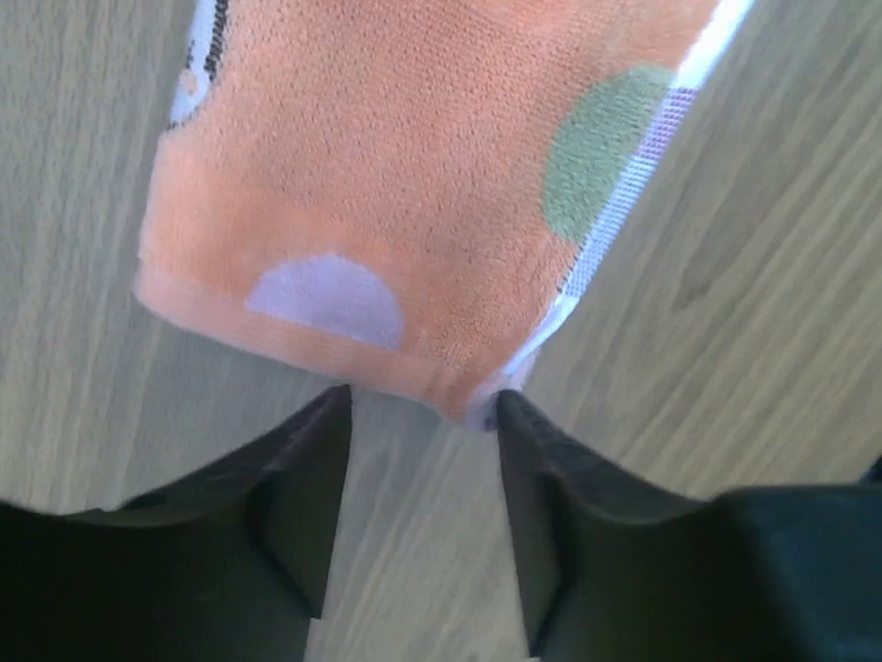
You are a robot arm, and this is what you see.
Question: How far am I from the towel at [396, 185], measured at the fingertips? [cm] Return JSON.
Answer: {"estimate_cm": 6}

